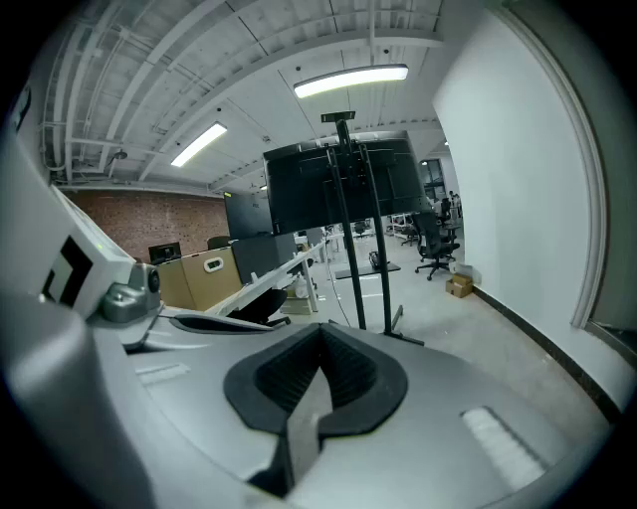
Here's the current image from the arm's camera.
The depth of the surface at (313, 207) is 39.3 inches.
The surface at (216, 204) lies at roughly 138.5 inches from the camera.
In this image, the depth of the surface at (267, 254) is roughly 37.9 inches.
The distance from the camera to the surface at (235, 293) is 26.0 inches.
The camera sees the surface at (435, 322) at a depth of 42.0 inches.
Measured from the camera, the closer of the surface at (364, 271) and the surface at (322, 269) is the surface at (364, 271).
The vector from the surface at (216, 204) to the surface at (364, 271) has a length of 168.8 inches.
